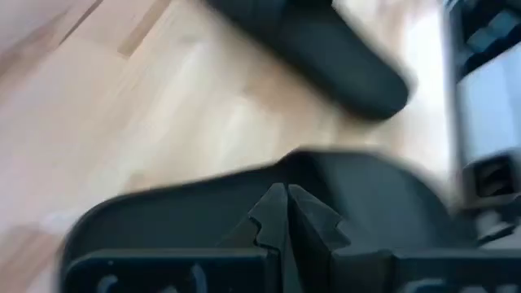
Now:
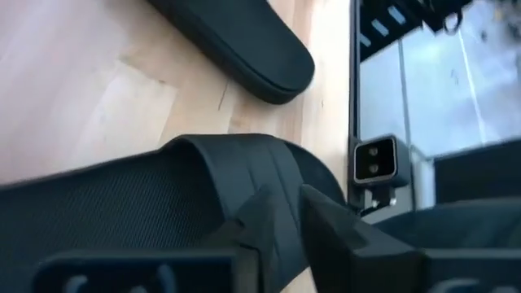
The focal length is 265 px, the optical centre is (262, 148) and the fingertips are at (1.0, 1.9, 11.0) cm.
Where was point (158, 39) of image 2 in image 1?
[268, 74]
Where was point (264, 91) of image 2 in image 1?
[364, 109]
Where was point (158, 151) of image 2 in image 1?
[275, 164]
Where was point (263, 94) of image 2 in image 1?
[362, 113]
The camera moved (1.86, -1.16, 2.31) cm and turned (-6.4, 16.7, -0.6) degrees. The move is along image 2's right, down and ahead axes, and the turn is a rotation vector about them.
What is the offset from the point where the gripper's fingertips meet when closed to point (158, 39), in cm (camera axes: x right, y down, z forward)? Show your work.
Match in image 1: (268, 74)
Lens distortion: small
Without the rotation = (268, 74) rotated by (6.4, -16.7, 0.6) degrees = (189, 37)
Disparity in x = 189 − 158 = 31 px
Pixels from centre = 189 − 262 = -73 px
Depth = (focal length × move right − pixels from centre × move ahead) ÷ disparity = (265 × 1.86 − (-73) × 2.31) ÷ 31 = (492.9 − (-168.63)) ÷ 31 = 661.53 ÷ 31 = 21.3 cm
Right of the camera = (x − centre x) × depth ÷ focal length = (158 − 262) × 21.3 ÷ 265 = -8.4 cm
Down from the camera = (y − centre y) × depth ÷ focal length = (39 − 148) × 21.3 ÷ 265 = -8.8 cm
From the fingertips = (right, down, depth) − fingertips = (-8.4, -8.8, 21.3) − (1.0, 1.9, 11.0) = (-9.4, -10.7, 10.3) cm
If I closed now, would that point be between the fingertips? no
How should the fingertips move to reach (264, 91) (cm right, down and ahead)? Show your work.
Match in image 1: (364, 109)
Lens distortion: small
Without the rotation = (364, 109) rotated by (6.4, -16.7, 0.6) degrees = (284, 82)
Disparity in x = 284 − 264 = 20 px
Pixels from centre = 284 − 262 = 22 px
Depth = (focal length × move right − pixels from centre × move ahead) ÷ disparity = (265 × 1.86 − 22 × 2.31) ÷ 20 = (492.9 − 50.82) ÷ 20 = 442.08 ÷ 20 = 22.1 cm
Right of the camera = (x − centre x) × depth ÷ focal length = (264 − 262) × 22.1 ÷ 265 = 0.2 cm
Down from the camera = (y − centre y) × depth ÷ focal length = (91 − 148) × 22.1 ÷ 265 = -4.8 cm
From the fingertips = (right, down, depth) − fingertips = (0.2, -4.8, 22.1) − (1.0, 1.9, 11.0) = (-0.8, -6.7, 11.1) cm
If I closed now, would that point be between the fingertips? no
